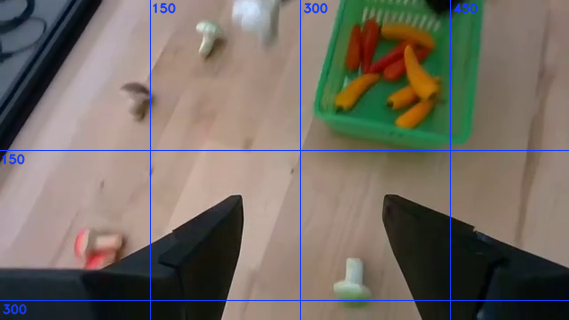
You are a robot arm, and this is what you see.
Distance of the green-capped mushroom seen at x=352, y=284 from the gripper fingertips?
128 millimeters.
